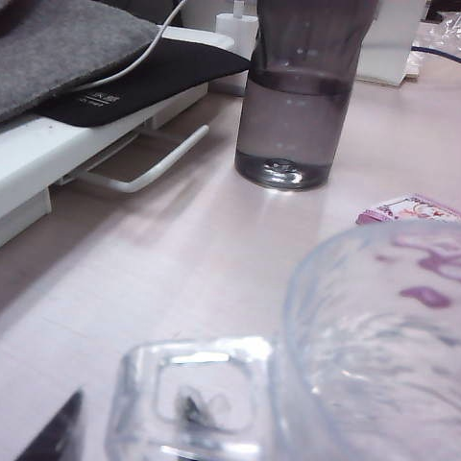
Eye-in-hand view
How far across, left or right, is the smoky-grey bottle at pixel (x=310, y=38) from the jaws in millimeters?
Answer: 88 millimetres right
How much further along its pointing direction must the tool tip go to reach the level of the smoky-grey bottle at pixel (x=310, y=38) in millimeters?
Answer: About 214 millimetres
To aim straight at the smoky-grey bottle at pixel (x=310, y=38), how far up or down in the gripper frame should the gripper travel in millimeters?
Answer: 54 millimetres up
